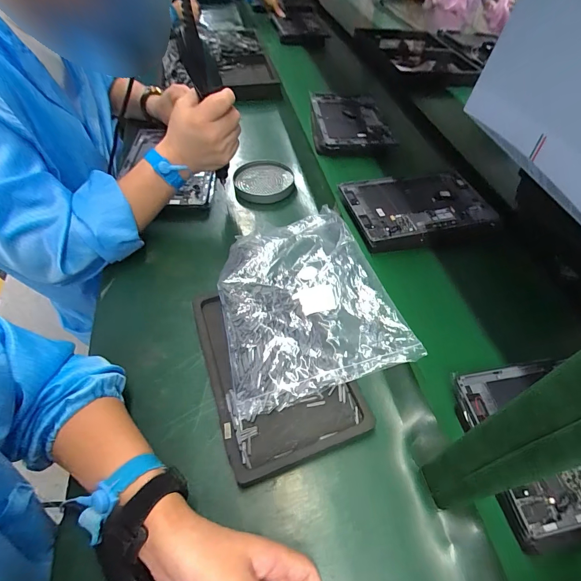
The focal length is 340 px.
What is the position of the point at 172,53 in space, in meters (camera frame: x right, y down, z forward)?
(-0.305, -0.625, 0.972)

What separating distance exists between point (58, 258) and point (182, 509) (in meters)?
0.39

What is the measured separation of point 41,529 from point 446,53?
1.60 m

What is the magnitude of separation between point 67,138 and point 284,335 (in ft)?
1.38

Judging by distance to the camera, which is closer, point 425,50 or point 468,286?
point 468,286

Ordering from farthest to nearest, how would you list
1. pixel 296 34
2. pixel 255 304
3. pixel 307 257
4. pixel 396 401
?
pixel 296 34 > pixel 307 257 > pixel 255 304 > pixel 396 401

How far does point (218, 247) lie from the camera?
0.58 m

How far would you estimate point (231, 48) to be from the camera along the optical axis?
0.99 m

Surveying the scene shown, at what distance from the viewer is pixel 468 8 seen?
1.99 metres

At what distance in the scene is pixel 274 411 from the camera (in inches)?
14.72

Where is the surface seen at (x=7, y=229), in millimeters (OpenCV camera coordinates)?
(-342, -72, 455)

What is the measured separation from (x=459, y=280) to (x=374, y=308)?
230 mm

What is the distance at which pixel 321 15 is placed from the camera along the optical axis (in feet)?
3.81

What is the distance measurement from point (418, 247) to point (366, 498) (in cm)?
39.6

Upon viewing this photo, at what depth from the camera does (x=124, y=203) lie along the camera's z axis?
1.652 ft

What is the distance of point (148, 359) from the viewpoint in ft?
1.44

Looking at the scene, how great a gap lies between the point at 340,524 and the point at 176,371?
0.25 meters

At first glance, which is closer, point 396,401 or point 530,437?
point 530,437

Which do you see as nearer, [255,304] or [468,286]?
[255,304]

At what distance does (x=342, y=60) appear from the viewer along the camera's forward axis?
1.17m

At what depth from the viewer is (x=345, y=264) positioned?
48.0 centimetres

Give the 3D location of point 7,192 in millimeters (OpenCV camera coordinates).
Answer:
(-333, -115, 447)

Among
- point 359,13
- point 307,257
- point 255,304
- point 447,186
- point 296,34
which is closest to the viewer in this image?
point 255,304
